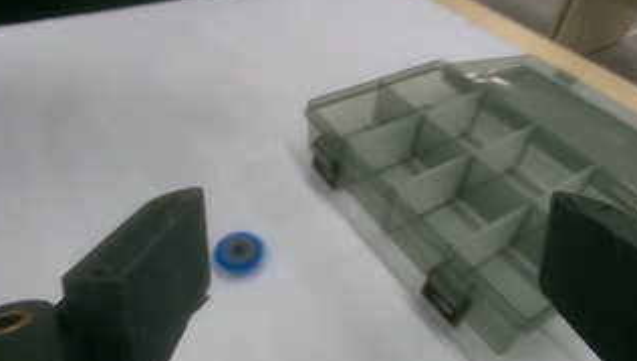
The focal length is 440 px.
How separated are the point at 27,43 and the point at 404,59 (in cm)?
35.8

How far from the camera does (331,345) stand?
22.2 cm

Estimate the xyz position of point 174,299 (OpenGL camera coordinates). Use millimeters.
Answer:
(-25, -21, -78)

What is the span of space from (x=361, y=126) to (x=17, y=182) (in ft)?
0.796

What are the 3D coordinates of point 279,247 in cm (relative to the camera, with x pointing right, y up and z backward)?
(-2.3, -4.0, -26.5)

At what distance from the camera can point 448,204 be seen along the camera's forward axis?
0.293m

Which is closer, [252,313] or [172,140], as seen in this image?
[252,313]

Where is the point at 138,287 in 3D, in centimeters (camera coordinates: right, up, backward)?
(-2.7, -1.6, -6.6)

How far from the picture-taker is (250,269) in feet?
0.825

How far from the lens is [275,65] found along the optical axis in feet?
1.362

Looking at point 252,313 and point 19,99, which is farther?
point 19,99

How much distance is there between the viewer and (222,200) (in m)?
0.290

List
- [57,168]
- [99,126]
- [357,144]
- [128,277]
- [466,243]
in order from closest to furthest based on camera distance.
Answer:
[128,277], [466,243], [357,144], [57,168], [99,126]

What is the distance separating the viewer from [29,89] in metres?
0.366

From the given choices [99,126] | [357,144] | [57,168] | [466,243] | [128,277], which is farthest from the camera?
[99,126]

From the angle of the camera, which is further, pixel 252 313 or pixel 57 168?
pixel 57 168

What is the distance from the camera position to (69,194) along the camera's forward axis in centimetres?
28.8

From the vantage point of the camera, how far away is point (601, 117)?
370 millimetres

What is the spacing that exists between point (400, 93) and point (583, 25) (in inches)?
75.46

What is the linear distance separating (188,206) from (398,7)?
0.504 m

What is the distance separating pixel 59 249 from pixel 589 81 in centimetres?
51.2

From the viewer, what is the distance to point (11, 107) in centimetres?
34.8

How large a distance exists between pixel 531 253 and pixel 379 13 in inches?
13.85
